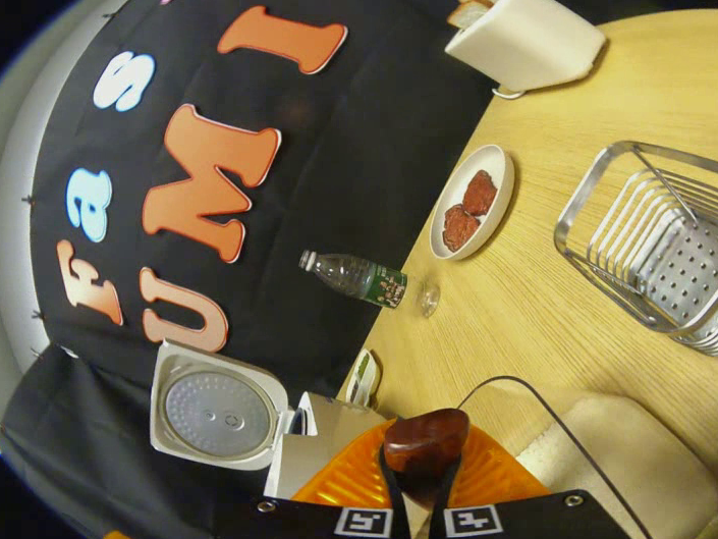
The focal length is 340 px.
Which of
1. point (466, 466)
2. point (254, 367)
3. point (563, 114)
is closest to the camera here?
point (466, 466)

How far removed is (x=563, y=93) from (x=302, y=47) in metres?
0.547

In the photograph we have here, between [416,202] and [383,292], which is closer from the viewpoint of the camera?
[383,292]

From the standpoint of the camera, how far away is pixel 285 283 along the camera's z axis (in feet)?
2.648

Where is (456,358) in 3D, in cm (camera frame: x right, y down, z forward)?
(12.0, 12.7, 38.5)

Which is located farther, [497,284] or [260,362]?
[260,362]

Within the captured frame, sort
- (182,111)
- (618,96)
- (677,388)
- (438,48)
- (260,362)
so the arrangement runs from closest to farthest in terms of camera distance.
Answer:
(677,388) < (618,96) < (438,48) < (182,111) < (260,362)

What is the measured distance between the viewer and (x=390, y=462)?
0.090m

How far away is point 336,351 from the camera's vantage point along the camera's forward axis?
2.989 ft

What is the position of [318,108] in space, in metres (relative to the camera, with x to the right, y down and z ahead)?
(-0.102, -0.387, 0.623)

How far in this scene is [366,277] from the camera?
17.78 inches

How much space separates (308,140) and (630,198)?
62.5 cm

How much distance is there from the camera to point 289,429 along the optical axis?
45.9 centimetres

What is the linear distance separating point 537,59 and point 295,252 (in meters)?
0.655

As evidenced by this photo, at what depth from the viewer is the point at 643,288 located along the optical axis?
156mm

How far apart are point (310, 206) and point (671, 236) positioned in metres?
0.674

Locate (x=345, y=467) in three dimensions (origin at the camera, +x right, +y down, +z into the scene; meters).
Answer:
(-0.008, 0.072, 0.089)

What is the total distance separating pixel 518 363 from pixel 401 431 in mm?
223

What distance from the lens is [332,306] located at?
0.839 meters

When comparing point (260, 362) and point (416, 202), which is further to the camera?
point (260, 362)

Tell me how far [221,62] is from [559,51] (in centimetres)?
68.7

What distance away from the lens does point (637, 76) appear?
0.186 metres

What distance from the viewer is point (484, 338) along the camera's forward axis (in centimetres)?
34.4
